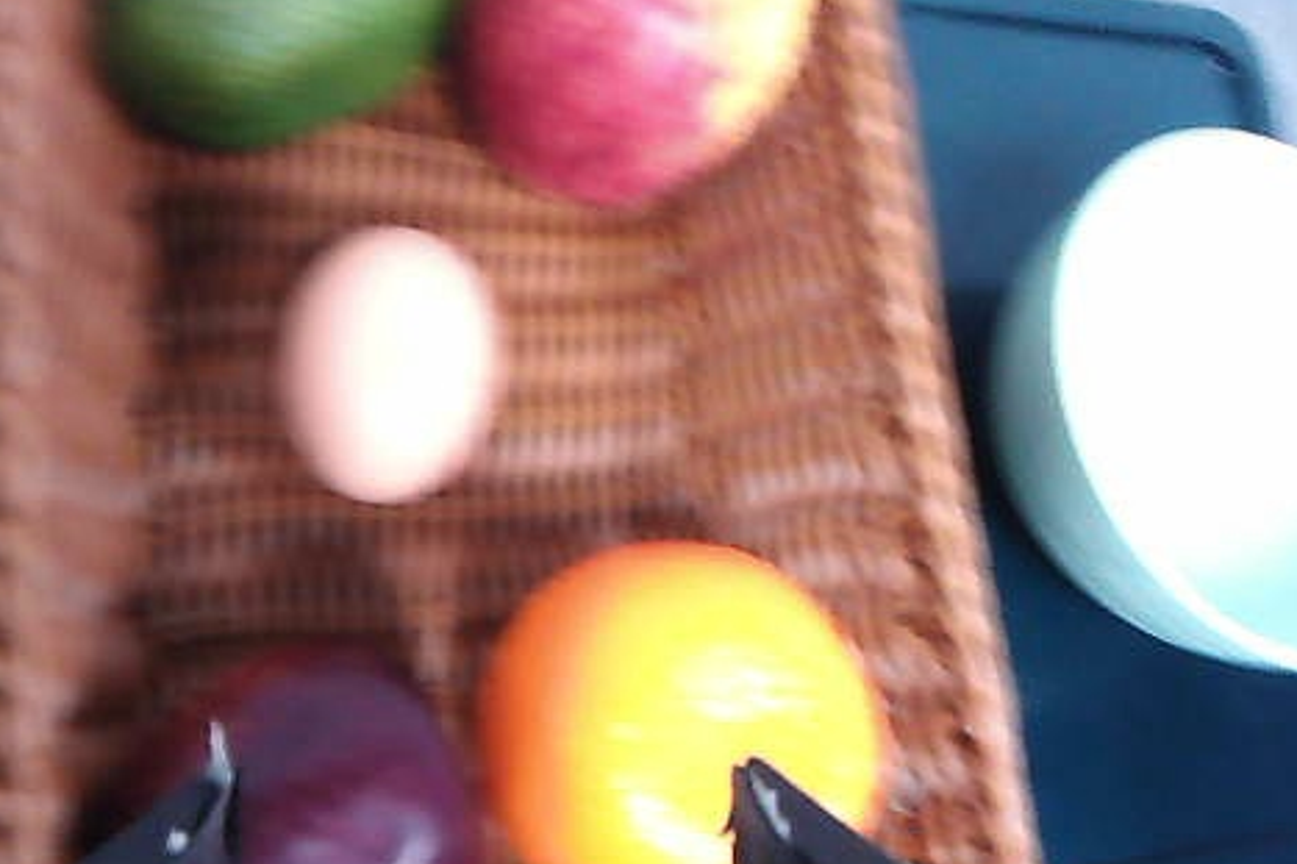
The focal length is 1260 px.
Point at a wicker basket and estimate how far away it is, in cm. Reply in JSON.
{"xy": [34, 390], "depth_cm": 21.3}
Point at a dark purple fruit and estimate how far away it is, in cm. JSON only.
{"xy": [340, 837], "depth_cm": 20.3}
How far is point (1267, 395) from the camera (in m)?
0.358
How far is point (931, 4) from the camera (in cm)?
37.4
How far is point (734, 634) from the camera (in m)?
0.236
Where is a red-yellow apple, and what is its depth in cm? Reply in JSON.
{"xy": [637, 15], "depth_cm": 24.9}
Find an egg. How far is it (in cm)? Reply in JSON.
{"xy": [387, 365], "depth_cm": 24.9}
